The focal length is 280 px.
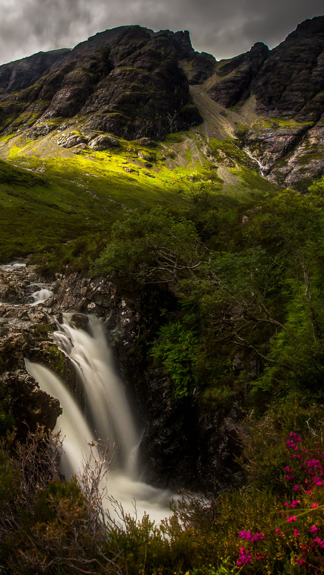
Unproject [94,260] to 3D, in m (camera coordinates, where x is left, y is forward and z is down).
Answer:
(5.59, 23.08, -2.20)

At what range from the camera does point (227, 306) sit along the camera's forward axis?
13.9 meters

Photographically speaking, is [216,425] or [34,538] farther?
[216,425]

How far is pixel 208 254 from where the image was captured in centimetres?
2098

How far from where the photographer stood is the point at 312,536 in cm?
412

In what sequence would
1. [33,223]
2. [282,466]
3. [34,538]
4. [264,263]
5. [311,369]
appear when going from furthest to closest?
[33,223] > [264,263] > [311,369] > [282,466] > [34,538]

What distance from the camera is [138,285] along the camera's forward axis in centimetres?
1964

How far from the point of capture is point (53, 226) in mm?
59125

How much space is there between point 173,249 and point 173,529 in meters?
15.7

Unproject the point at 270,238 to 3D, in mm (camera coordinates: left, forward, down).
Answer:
(-6587, 17000, -3008)

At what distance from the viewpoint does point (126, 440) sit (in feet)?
47.8

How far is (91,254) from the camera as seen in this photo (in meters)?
24.0

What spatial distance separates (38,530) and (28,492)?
1151 mm

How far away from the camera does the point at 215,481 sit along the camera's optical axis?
11.2m

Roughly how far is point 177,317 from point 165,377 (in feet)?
13.9

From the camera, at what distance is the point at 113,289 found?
2009cm

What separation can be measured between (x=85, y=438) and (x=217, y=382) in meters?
6.68

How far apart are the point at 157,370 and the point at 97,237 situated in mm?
14842

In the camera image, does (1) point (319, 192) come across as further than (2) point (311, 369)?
Yes

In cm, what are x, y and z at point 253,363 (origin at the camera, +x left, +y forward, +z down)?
(-405, 1236, 338)

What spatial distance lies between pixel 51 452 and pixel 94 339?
36.8ft

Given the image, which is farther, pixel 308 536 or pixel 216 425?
pixel 216 425

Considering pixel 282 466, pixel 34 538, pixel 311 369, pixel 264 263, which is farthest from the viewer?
pixel 264 263
